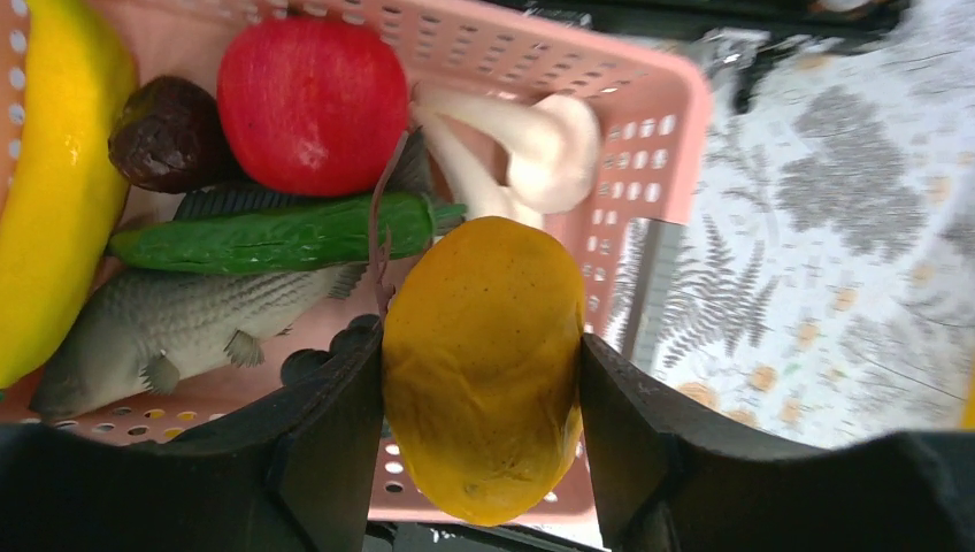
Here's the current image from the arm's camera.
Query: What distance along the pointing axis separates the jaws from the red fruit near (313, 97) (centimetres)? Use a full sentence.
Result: Along where the gripper points, the separation between its tips and the red fruit near (313, 97) is 9.3 centimeters.
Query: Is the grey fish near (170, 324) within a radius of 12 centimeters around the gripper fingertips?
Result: No
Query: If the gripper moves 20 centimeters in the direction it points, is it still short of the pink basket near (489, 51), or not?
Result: No
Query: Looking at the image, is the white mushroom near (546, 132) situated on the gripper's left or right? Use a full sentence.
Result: Aligning the TCP with the white mushroom near (546, 132) requires a shift to the right.
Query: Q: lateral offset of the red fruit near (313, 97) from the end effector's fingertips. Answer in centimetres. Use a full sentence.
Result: I need to move sideways to line up with the red fruit near (313, 97), and the move is 6.6 centimeters left.
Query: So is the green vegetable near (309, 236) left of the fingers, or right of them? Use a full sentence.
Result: To bring the tool in line with the green vegetable near (309, 236), nudge it left.
